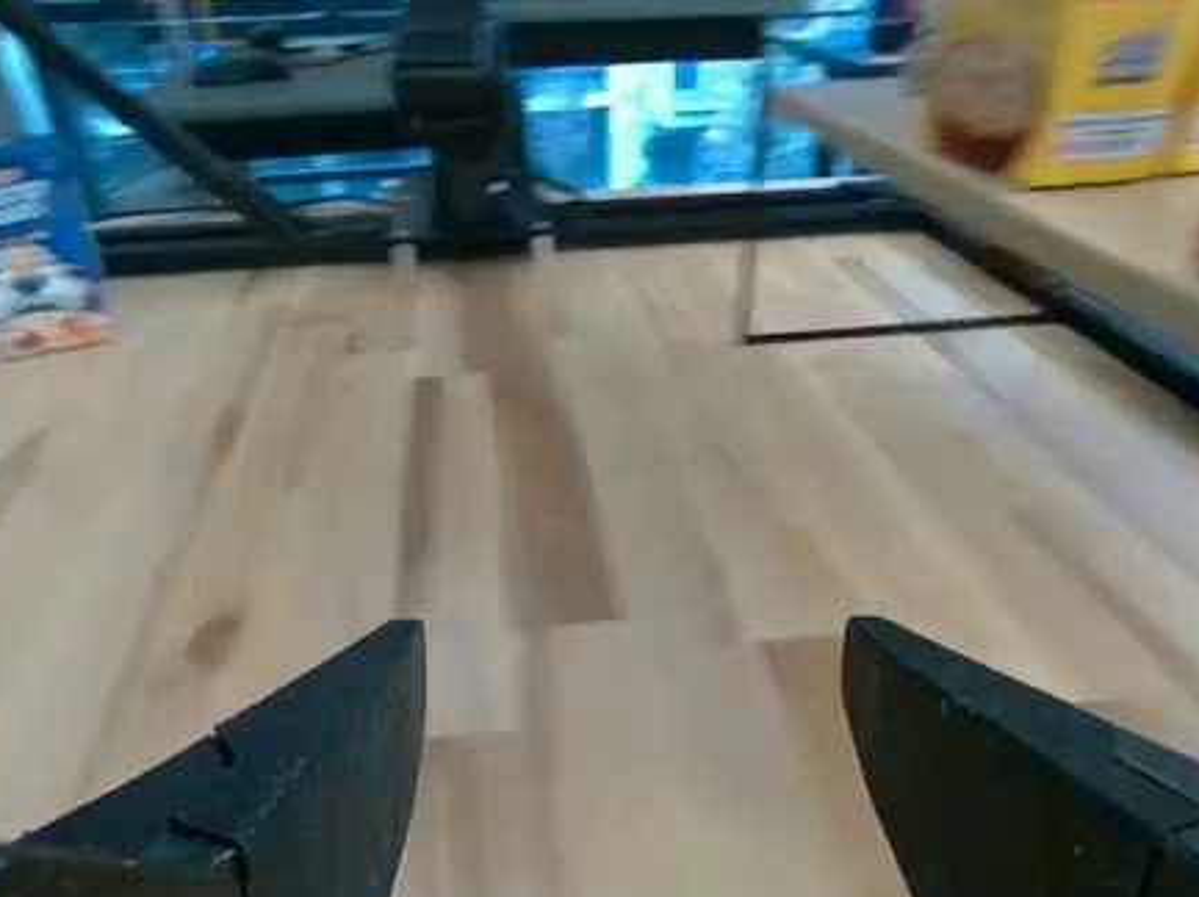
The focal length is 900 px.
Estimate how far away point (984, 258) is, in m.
0.663
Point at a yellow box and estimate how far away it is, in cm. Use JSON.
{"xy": [1050, 73], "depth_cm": 26.3}
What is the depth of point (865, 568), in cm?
35.9
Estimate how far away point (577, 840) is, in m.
0.257
